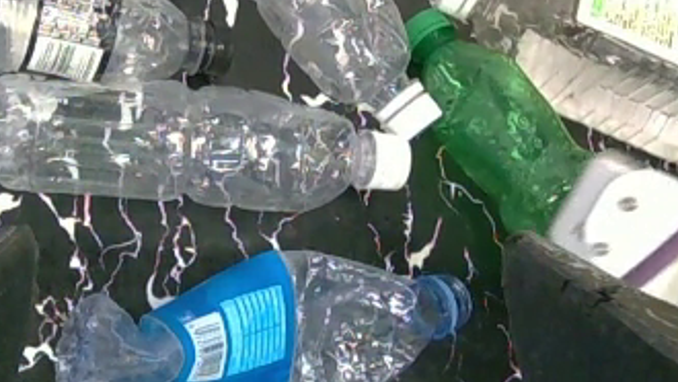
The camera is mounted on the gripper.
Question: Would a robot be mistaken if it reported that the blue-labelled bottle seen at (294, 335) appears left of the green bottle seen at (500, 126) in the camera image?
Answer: no

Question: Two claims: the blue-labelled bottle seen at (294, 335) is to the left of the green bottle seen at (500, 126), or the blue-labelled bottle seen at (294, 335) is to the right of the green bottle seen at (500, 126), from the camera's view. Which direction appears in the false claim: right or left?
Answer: right

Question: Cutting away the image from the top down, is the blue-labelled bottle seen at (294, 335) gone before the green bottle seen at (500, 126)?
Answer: no

